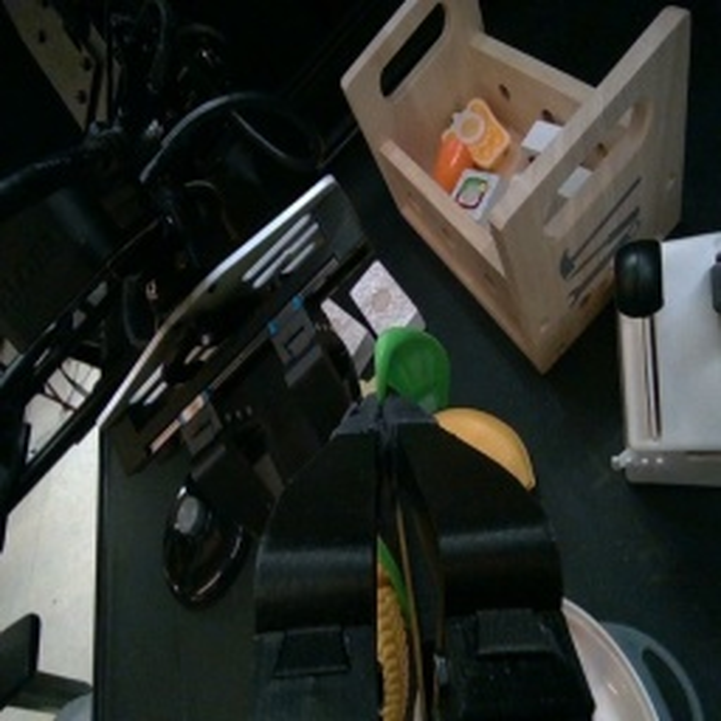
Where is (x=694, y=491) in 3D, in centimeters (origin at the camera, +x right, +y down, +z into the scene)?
(19.1, 5.5, 25.0)

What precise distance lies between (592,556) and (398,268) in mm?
258

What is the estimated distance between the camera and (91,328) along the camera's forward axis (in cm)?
77.1

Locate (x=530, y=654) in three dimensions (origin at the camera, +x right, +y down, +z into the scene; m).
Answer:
(0.026, 0.034, 0.068)

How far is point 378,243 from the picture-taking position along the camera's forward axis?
0.470 metres

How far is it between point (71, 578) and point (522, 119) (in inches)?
88.66

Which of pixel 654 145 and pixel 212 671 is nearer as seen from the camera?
pixel 654 145

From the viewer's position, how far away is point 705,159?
1.055 feet

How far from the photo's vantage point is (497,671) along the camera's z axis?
0.066 metres

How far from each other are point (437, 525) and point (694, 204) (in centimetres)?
34.3

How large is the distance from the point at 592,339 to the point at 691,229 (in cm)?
8.8

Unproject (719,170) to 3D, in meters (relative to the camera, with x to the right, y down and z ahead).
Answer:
(0.257, -0.103, 0.313)

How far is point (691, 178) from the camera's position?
0.321m

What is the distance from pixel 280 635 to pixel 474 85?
431 millimetres

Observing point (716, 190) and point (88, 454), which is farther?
point (88, 454)

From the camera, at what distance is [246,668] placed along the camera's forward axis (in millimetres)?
363

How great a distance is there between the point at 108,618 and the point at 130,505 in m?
0.097

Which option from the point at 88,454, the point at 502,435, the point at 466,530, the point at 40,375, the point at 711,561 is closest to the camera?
the point at 466,530

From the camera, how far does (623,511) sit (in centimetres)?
26.5

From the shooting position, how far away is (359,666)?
0.223 ft

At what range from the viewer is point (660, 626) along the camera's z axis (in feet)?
0.772

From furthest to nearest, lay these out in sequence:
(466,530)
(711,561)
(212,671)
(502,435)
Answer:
(212,671), (502,435), (711,561), (466,530)

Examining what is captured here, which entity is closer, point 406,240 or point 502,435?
point 502,435
